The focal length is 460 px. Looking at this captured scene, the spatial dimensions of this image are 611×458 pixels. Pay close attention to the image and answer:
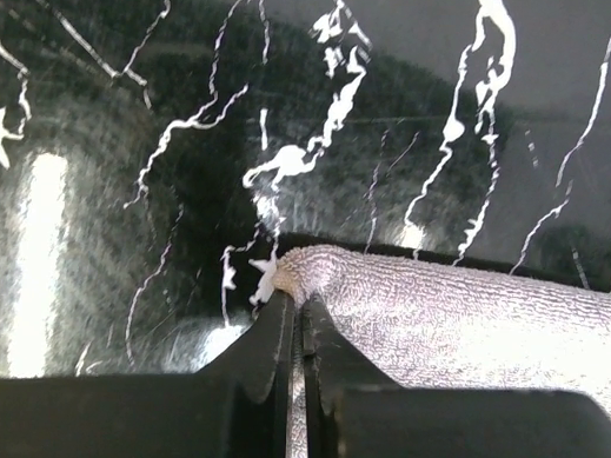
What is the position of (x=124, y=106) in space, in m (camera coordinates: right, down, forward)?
(-0.049, -0.033, 0.125)

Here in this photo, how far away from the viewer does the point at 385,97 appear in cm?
14.4

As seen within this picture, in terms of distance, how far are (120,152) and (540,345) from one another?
0.558ft

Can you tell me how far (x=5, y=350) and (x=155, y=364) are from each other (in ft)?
0.142

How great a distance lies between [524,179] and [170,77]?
12.6 cm

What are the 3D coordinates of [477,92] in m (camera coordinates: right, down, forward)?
(0.057, -0.045, 0.152)

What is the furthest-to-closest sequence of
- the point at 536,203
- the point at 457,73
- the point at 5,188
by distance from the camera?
the point at 536,203 → the point at 457,73 → the point at 5,188

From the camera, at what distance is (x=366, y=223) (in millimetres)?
154

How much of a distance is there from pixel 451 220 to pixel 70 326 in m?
0.130

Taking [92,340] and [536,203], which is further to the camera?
[536,203]

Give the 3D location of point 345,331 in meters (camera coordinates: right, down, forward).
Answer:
(0.014, 0.036, 0.159)

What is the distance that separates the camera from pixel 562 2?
152 millimetres

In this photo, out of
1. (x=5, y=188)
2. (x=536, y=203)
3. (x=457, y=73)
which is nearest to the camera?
(x=5, y=188)

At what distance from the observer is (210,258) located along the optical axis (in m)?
0.143

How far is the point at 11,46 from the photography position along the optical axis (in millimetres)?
114

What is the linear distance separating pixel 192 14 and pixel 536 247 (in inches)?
5.76

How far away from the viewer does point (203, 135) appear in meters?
0.132

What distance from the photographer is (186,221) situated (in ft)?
0.452

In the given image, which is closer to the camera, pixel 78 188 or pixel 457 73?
pixel 78 188

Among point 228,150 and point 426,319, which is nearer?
point 228,150

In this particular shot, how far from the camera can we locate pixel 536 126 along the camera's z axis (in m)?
0.162

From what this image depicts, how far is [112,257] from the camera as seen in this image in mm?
135

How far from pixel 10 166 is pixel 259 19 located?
0.255ft
